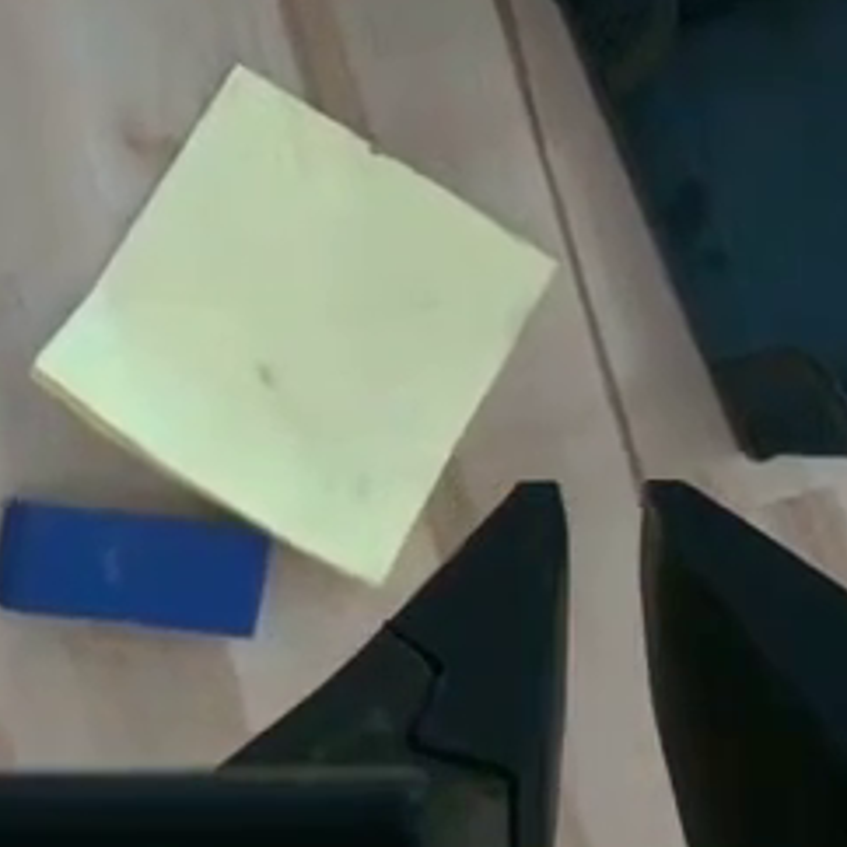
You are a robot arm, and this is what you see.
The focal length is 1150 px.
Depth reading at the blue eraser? 21.0 centimetres.
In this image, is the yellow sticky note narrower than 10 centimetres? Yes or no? Yes.
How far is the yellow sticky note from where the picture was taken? 22.4 centimetres.
